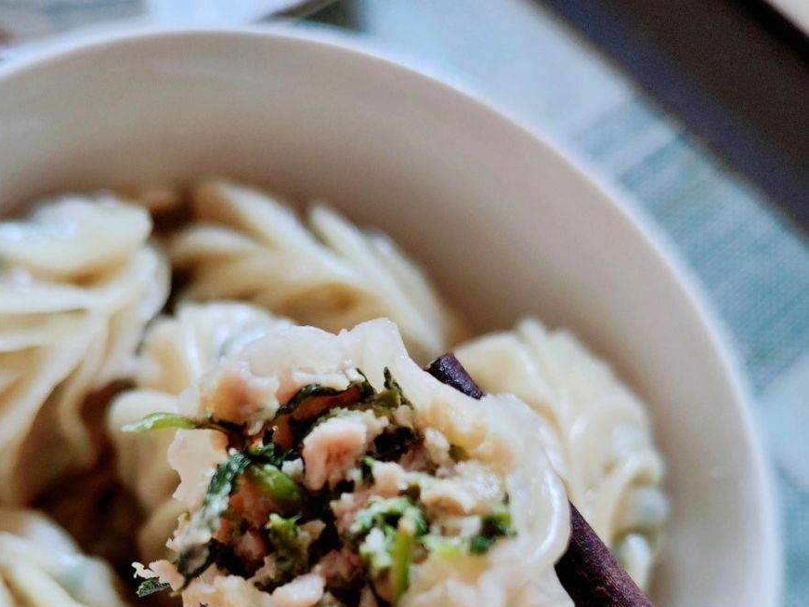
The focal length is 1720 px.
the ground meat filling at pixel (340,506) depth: 17 centimeters
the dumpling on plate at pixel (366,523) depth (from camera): 16 centimeters
